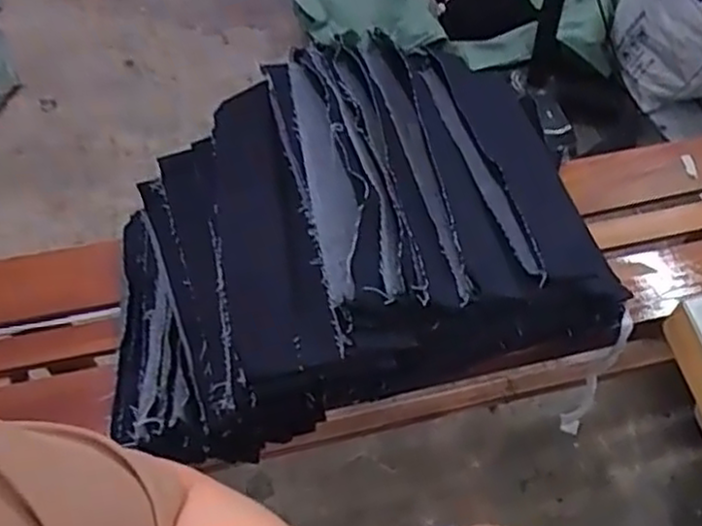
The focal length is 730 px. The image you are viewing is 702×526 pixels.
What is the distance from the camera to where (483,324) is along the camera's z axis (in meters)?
0.604

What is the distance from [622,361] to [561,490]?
8.84 inches

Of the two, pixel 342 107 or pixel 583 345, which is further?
pixel 583 345

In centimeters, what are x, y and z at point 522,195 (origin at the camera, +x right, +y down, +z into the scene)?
(16.6, -6.5, 69.4)

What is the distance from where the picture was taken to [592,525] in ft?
3.522

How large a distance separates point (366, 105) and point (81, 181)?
40.52 inches

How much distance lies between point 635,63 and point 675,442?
31.04 inches

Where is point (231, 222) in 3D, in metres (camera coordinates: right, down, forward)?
(-0.112, -0.037, 0.702)

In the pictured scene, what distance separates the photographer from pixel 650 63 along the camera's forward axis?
57.73 inches

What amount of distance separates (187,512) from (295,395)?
279 mm

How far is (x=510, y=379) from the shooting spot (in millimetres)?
1092

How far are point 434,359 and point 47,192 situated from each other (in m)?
1.181

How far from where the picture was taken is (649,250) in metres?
0.816

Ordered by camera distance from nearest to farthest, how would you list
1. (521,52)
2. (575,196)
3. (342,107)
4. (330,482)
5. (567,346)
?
(342,107) < (567,346) < (575,196) < (330,482) < (521,52)

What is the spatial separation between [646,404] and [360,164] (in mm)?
783

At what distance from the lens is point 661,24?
4.584 feet

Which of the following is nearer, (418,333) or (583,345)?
(418,333)

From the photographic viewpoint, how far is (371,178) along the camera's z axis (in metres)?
0.635

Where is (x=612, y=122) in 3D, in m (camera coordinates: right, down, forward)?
(0.567, -0.304, 1.555)

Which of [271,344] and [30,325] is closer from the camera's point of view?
[271,344]

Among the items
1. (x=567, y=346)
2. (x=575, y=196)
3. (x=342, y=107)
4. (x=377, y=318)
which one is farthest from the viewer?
(x=575, y=196)

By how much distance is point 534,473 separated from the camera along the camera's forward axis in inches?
44.02

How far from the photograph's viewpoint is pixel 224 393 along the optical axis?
63.8cm
